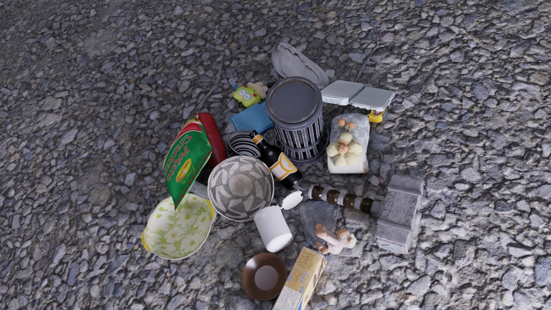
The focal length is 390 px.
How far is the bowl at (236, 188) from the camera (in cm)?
107.7
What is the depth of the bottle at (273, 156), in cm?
107.3
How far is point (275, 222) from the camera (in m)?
0.975
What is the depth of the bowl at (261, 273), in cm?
98.3
